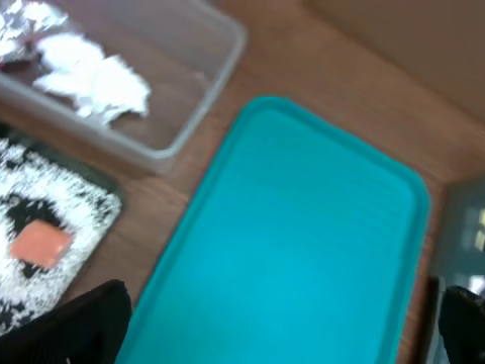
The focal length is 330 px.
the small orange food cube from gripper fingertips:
13 inches
